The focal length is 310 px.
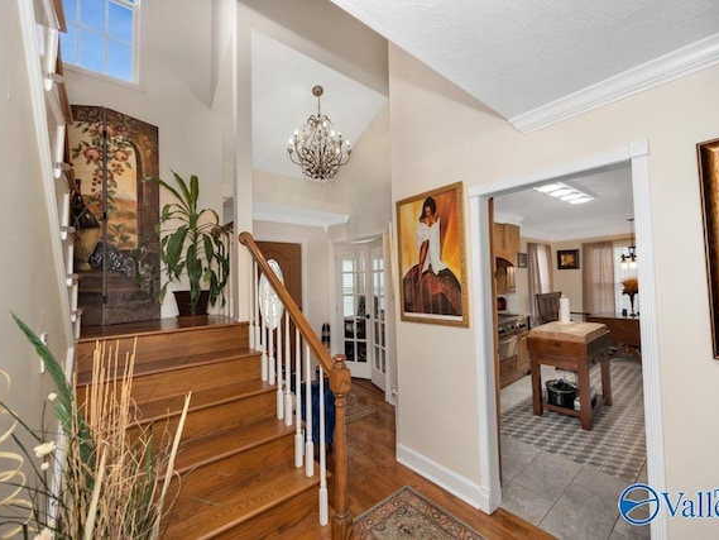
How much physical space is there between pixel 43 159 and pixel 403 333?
91.1 inches

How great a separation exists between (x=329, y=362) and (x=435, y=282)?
115 centimetres

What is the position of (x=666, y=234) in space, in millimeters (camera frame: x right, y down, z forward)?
(1386, -159, 1342)

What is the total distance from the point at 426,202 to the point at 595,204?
3643mm

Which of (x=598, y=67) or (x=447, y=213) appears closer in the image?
(x=598, y=67)

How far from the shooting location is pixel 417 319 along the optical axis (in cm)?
251

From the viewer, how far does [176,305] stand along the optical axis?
3.27 metres

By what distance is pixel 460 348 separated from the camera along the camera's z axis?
85.8 inches

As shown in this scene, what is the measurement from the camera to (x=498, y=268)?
521 centimetres

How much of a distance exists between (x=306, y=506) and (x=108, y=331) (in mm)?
1841

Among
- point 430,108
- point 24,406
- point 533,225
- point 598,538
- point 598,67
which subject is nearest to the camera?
point 24,406

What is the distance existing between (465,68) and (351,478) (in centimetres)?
276

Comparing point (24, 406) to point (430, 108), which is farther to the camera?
point (430, 108)

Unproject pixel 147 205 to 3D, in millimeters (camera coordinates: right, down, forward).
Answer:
(-2080, -636, 3157)

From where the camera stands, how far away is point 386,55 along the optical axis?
11.3 feet

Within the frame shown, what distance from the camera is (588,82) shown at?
1.47 meters

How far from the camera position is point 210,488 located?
1.58 metres

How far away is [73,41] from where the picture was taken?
300 centimetres

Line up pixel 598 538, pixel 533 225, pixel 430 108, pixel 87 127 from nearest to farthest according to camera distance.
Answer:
pixel 598 538
pixel 430 108
pixel 87 127
pixel 533 225

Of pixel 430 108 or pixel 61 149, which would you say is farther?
pixel 430 108

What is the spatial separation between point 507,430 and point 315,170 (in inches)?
134

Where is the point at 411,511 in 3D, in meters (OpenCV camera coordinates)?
(0.35, 1.58, 2.03)

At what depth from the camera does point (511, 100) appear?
5.39 ft
